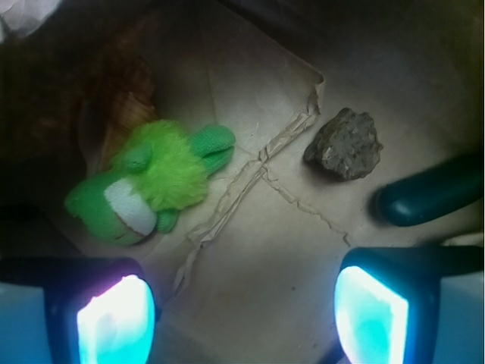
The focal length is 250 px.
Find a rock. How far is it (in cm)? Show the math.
Location: (345, 147)
Edge pixels: (322, 127), (375, 165)
Span in the image = sqrt((375 - 322)^2 + (165 - 127)^2) = 65 px
Real span: about 3.2 cm
Distance from the camera = focal length * real span / span in the image = 250 * 3.2 / 65 = 12.3 cm
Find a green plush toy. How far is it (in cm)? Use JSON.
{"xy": [157, 176], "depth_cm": 10.2}
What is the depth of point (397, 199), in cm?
12.4
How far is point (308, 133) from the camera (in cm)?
13.5
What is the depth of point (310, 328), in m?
0.142
